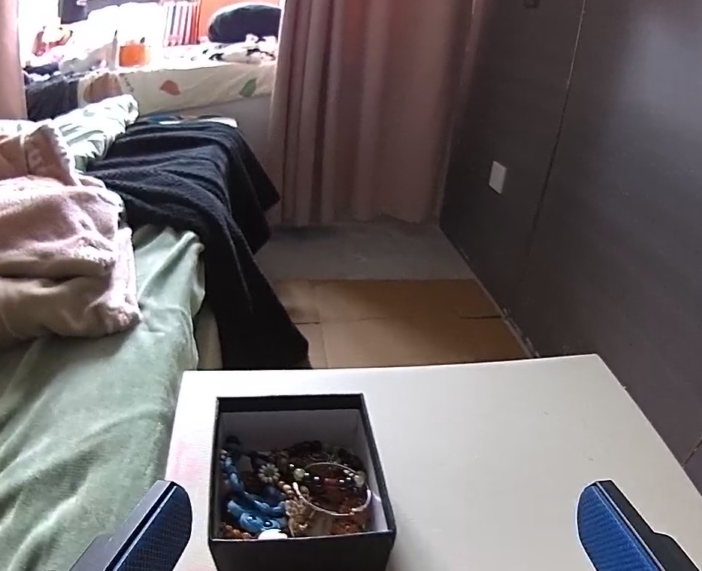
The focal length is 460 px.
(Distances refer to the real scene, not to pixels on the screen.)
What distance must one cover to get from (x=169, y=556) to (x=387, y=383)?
0.336m

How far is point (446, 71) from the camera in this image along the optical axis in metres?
1.499

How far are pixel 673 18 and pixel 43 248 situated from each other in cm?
108.2

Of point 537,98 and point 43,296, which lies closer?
point 43,296

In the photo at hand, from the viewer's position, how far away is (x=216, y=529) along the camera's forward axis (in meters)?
0.223

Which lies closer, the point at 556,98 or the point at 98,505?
the point at 98,505

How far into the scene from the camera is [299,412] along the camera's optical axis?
0.315 m

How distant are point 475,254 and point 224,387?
4.296ft

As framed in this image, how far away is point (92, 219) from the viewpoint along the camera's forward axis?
0.530m

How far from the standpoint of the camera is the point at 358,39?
1.436 m

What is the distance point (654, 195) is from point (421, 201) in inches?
41.93

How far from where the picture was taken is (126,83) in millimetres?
1444

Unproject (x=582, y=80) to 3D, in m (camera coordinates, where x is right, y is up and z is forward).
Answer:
(0.543, 0.517, 0.943)

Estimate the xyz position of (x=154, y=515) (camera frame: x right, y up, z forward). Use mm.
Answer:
(-44, -48, 85)

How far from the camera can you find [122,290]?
48.3 cm

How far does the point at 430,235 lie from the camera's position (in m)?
1.807

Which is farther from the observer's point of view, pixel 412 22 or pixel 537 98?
pixel 412 22

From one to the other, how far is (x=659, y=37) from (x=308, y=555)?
1015 millimetres

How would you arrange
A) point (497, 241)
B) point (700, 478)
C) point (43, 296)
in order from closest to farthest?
point (43, 296)
point (700, 478)
point (497, 241)

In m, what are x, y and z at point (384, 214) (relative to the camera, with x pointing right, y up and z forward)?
(0.128, 0.280, 1.797)

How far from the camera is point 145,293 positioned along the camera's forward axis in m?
0.522

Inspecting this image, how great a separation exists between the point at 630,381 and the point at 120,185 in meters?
1.008

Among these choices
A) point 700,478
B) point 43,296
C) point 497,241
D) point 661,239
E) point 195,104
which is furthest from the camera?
point 195,104
